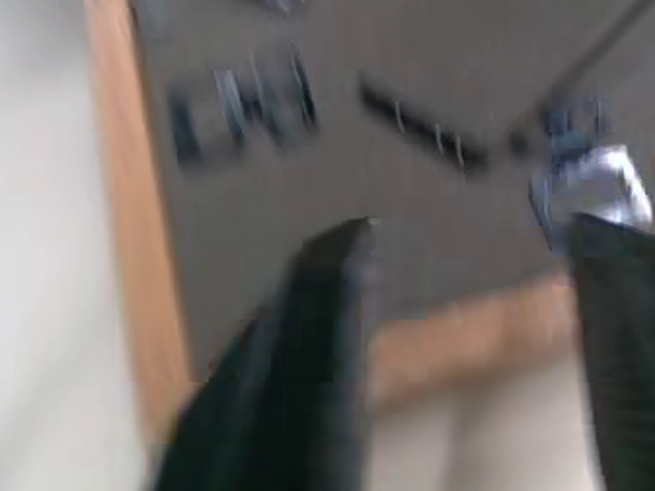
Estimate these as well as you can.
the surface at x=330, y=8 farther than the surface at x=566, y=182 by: 2.8 cm.
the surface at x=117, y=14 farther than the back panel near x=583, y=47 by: 2.8 cm.
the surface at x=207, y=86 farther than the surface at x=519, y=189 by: 2.4 cm.
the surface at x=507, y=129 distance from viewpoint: 15.1 cm.
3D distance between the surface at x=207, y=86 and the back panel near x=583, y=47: 8.2 cm.
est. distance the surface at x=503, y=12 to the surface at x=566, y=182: 4.2 cm.
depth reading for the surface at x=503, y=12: 16.1 cm.
